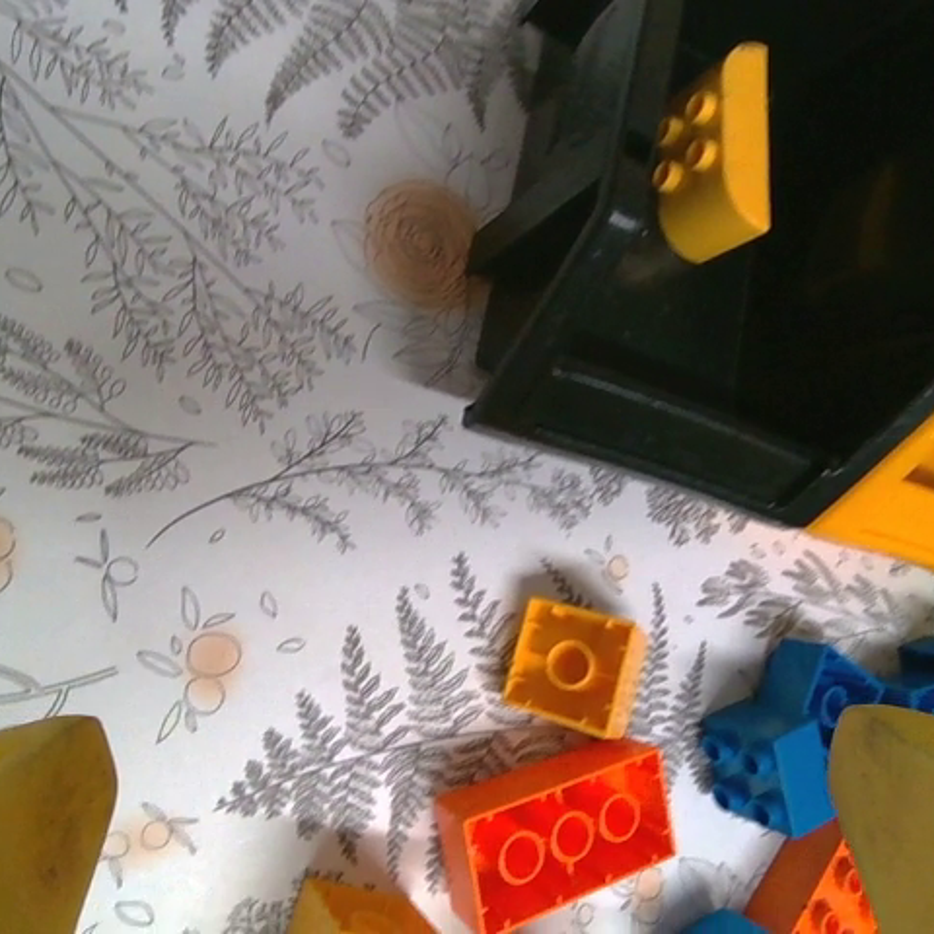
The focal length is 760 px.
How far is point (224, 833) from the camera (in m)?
0.187
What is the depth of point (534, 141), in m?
0.233
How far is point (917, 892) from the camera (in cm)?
7.8
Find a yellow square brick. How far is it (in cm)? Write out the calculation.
Location: (576, 662)
Endpoints: (516, 652), (634, 684)
Size in pixels = sqrt((634 - 516)^2 + (684 - 652)^2) = 122 px
Physical size ≈ 3.4 cm
Depth = focal length * physical size / size in pixels = 760 * 3.4 / 122 = 21.2 cm
